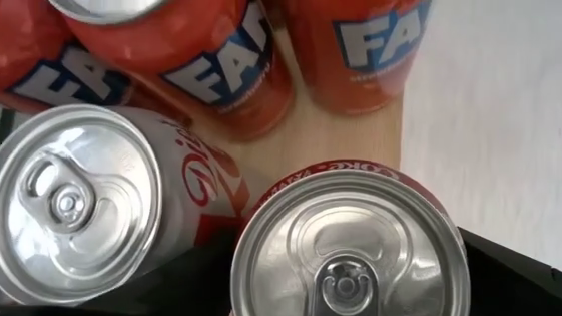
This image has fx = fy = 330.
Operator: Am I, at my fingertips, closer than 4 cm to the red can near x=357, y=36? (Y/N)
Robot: N
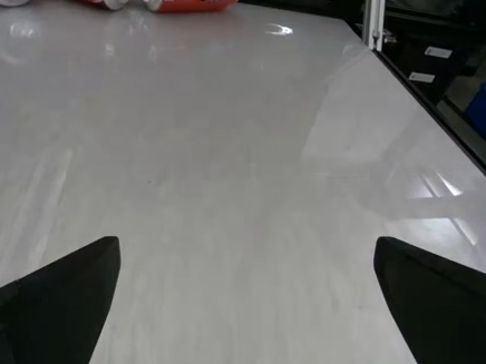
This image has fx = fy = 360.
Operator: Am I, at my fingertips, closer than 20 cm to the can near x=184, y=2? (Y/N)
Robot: N
